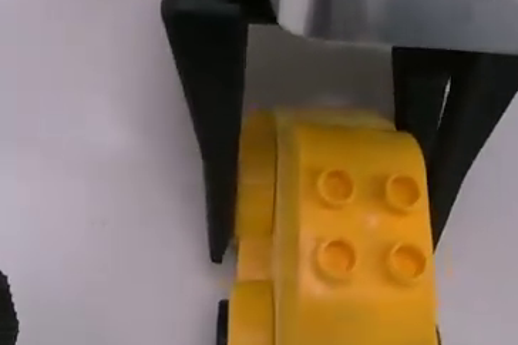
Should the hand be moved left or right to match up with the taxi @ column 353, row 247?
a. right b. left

a

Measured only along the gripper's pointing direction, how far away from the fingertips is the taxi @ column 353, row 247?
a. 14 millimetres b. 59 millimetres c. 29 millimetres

c

